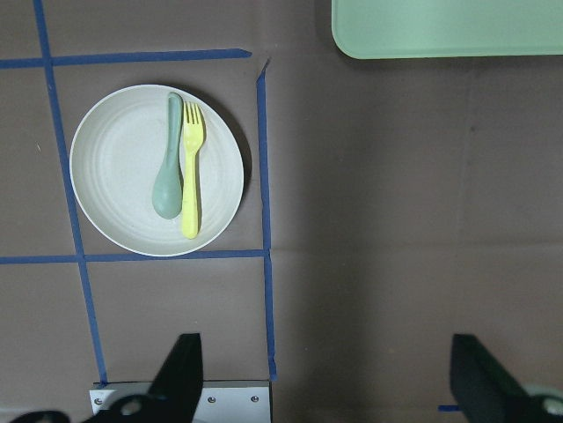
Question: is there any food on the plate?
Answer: no, no food on it

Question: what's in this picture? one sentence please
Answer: a view from above of a white plate with a yellow fork and a pale green spoon on it, on a greyish-brown surface marked with blue tape lines, with part of a mint-green tray at the top and dark gripper fingers at the bottom.

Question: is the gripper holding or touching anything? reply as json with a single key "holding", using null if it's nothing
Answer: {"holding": null}

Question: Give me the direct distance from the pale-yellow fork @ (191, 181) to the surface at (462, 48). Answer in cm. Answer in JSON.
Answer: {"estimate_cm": 34.2}

